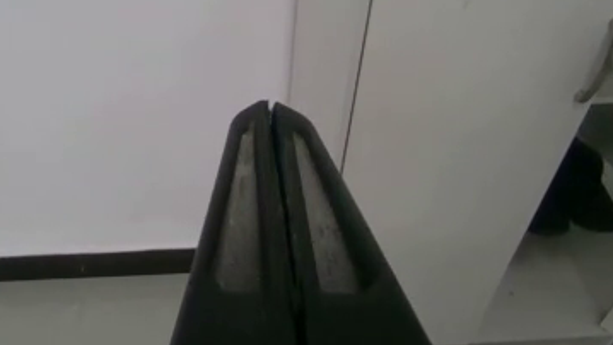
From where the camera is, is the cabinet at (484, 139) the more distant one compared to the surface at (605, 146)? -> no
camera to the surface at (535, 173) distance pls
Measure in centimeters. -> Its depth is about 65.0 cm.
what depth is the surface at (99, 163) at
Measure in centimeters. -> Its depth is about 84.5 cm.
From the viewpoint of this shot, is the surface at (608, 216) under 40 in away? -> yes
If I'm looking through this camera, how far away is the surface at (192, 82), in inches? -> 30.9 in, roughly.
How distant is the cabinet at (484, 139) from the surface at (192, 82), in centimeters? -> About 40.5 cm, straight-line.
